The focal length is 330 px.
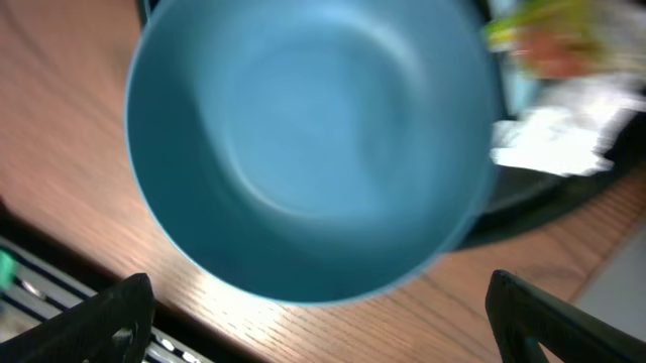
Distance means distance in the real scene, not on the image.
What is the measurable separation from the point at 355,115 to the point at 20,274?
29.2 cm

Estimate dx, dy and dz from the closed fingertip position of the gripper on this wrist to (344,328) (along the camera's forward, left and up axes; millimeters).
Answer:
(165, -20, -84)

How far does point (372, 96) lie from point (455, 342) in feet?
0.652

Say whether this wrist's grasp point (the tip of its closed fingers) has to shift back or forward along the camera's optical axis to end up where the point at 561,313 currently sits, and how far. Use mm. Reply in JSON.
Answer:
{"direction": "back", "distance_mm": 26}

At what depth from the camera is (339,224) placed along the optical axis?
0.232 meters

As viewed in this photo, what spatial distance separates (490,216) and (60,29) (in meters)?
0.337

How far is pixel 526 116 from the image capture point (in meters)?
0.193

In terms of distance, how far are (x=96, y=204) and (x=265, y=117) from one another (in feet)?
0.522

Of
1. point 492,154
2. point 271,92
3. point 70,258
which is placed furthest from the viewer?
point 70,258

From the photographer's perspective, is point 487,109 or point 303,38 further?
point 303,38

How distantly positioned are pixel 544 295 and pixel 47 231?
34.2 centimetres

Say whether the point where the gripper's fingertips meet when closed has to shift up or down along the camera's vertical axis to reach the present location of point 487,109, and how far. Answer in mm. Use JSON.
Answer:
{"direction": "up", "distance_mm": 73}

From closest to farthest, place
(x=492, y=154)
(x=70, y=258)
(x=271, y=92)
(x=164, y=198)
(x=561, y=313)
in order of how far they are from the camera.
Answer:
1. (x=561, y=313)
2. (x=492, y=154)
3. (x=164, y=198)
4. (x=271, y=92)
5. (x=70, y=258)

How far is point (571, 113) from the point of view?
18.2cm

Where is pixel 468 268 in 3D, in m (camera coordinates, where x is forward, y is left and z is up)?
(0.241, -0.110, -0.066)

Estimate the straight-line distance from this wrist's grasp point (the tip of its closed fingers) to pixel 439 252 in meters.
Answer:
0.108

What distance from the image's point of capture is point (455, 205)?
186 mm

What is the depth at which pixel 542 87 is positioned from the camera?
189 mm

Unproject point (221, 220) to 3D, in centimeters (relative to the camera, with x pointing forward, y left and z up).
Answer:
(21.7, 6.5, -2.7)

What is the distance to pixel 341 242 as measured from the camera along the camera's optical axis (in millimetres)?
225

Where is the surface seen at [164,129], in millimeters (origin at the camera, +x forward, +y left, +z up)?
(200, 96, 31)

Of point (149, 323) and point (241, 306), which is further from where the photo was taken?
point (241, 306)

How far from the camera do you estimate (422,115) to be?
211 mm

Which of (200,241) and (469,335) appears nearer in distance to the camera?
(200,241)

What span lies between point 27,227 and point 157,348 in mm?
150

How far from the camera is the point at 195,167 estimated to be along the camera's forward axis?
21.7 centimetres

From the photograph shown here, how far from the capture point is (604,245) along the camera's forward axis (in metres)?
0.229
